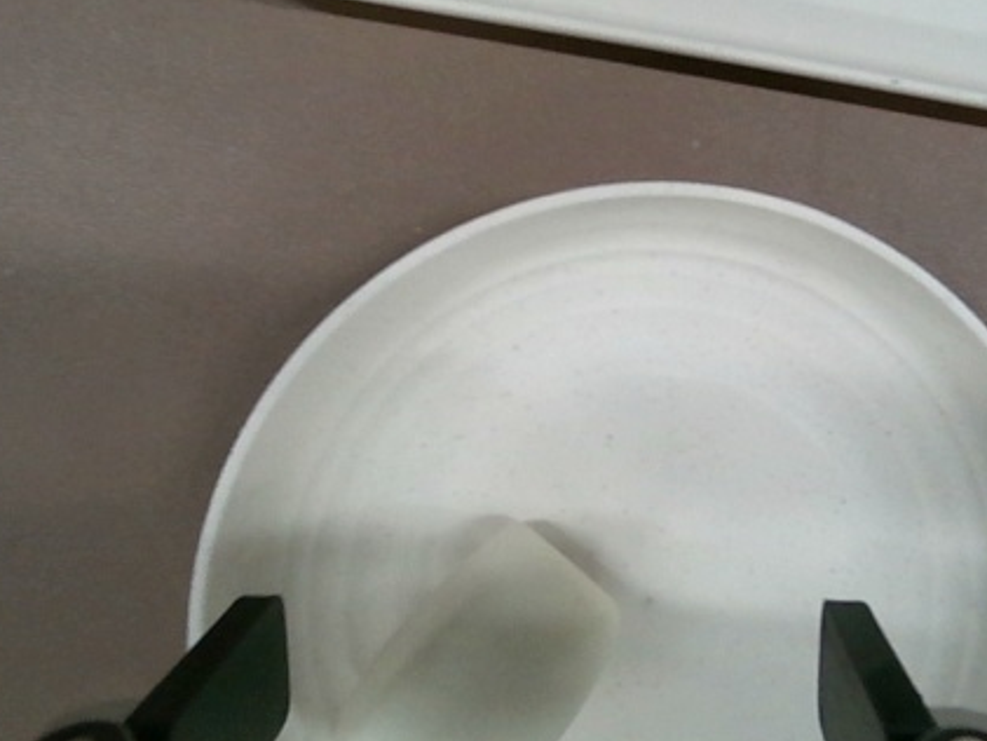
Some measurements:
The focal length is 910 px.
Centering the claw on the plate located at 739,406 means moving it 4.1 cm to the right and 3.5 cm up.
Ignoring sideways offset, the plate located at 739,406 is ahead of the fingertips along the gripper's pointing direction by 5.4 cm.
